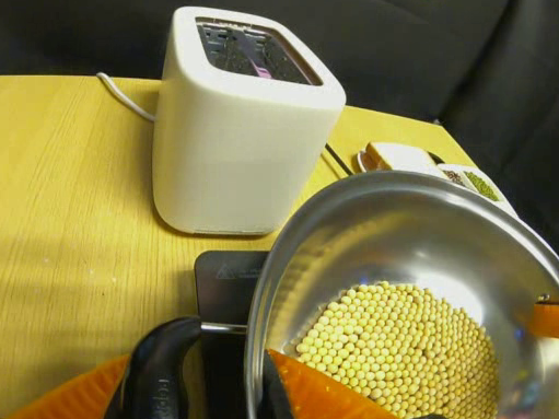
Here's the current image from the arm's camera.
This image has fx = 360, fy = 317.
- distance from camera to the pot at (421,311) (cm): 23.1
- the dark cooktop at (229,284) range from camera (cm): 22.2
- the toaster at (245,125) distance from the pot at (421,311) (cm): 19.1
